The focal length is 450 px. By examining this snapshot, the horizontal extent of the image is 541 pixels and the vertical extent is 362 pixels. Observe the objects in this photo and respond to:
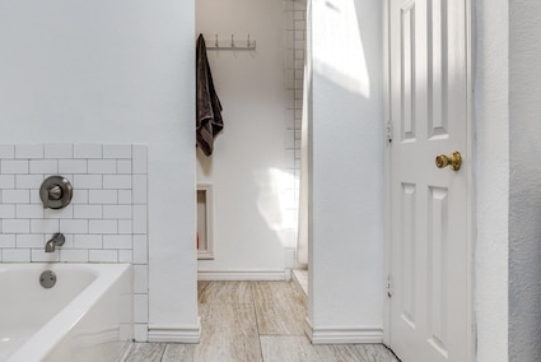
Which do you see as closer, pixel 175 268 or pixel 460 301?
pixel 460 301

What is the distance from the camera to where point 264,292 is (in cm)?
307

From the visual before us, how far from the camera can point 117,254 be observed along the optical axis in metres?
2.19

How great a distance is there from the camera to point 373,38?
2.22 meters

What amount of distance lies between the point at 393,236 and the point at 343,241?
24 cm

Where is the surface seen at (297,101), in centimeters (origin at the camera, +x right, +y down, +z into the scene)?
(19, -59, 334)

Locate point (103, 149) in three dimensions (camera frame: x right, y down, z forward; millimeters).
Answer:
(-825, -154, 2159)

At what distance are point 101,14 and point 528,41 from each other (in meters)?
1.80

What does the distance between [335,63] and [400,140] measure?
49 centimetres

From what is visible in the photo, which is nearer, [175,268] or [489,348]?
[489,348]

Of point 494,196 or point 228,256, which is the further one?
point 228,256

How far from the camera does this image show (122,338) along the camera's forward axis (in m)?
2.02

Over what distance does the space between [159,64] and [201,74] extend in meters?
0.94

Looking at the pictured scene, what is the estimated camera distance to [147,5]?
213 centimetres

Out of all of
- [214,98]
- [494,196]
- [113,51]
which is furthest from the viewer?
[214,98]

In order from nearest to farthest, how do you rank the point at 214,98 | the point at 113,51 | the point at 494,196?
1. the point at 494,196
2. the point at 113,51
3. the point at 214,98

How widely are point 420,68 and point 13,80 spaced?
74.1 inches

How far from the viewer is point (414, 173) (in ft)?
6.29

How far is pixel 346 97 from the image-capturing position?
7.28 feet

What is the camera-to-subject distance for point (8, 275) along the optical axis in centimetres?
206

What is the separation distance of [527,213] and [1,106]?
223 cm

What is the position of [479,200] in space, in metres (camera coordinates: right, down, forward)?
(0.64, 0.06, 1.46)

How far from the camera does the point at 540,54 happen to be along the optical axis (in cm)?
132
